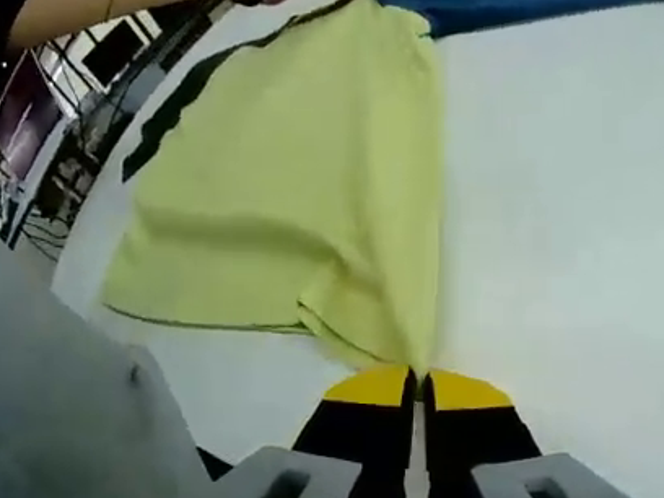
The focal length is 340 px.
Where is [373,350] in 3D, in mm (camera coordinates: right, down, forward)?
(15, 41, 133)

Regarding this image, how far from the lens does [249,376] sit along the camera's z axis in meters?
0.167

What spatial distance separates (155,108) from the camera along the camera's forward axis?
57.3cm

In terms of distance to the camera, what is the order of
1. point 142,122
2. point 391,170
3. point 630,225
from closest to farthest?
point 630,225, point 391,170, point 142,122

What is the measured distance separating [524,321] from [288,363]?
0.349 feet

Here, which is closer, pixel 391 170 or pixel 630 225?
pixel 630 225

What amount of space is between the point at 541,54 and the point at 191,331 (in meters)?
0.291

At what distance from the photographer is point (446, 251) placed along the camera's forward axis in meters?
0.144

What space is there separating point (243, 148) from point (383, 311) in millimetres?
170

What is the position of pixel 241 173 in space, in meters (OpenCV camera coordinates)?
(-0.064, -0.050, 0.230)

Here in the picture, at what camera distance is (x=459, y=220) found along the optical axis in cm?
14.7

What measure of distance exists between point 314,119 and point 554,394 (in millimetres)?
210

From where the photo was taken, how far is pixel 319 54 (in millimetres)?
275

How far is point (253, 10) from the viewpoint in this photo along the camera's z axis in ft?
2.154

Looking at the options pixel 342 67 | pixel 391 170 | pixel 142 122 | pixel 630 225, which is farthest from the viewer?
pixel 142 122

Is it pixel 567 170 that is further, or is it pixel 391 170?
pixel 391 170

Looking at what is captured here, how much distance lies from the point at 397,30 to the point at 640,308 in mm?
259

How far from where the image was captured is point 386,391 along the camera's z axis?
0.299ft

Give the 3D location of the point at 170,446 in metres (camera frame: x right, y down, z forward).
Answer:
(-0.105, 0.121, 0.170)

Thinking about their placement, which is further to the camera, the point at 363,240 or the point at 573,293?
the point at 363,240

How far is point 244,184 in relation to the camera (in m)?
0.221

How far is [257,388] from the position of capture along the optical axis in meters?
0.161

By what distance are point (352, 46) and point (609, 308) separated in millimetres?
268
